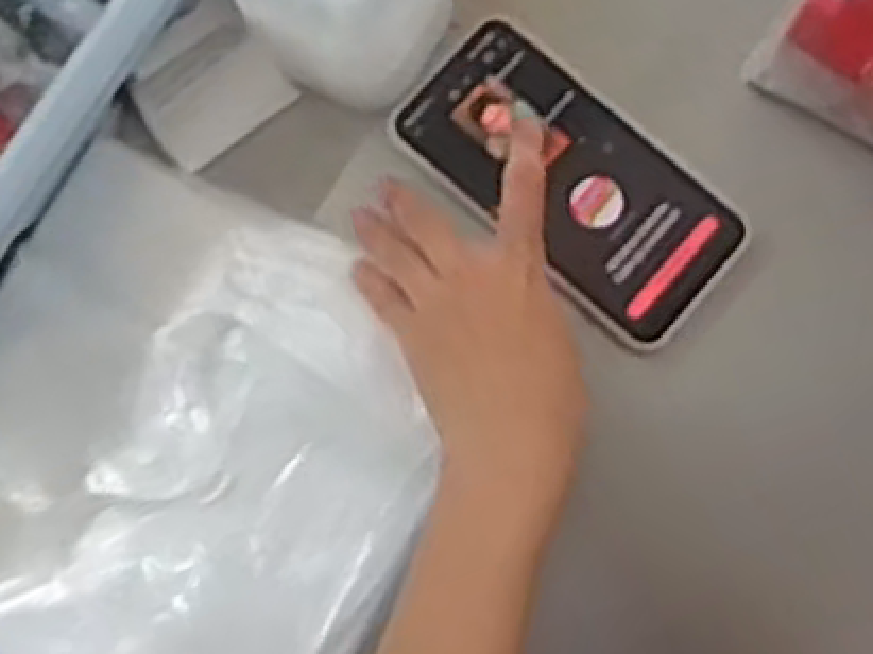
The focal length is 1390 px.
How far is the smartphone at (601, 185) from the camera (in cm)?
63.7
